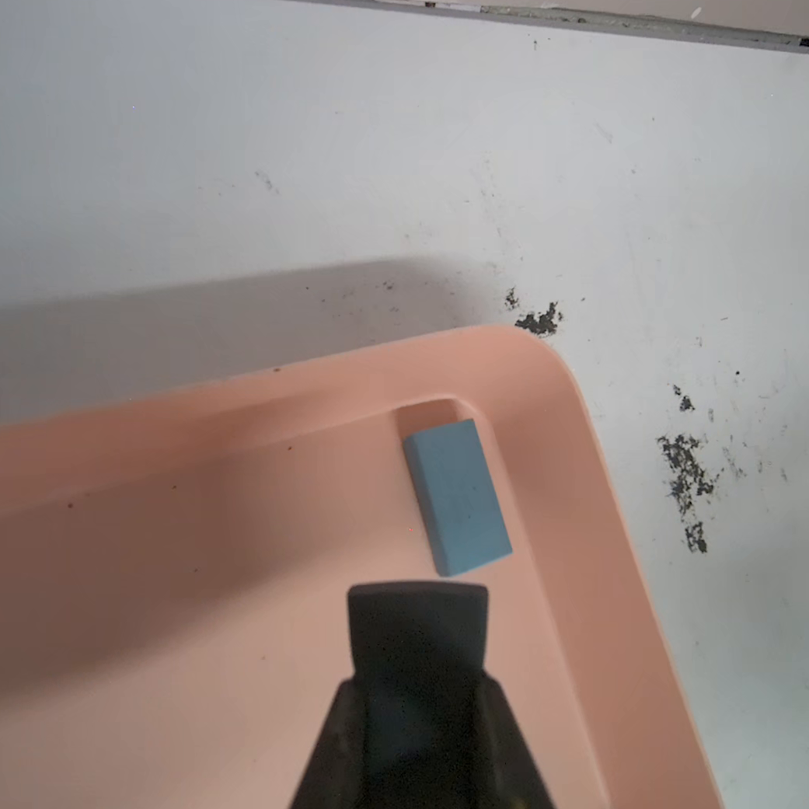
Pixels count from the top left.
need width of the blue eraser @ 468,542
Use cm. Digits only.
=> 2.6
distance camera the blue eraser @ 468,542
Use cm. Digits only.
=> 16.7
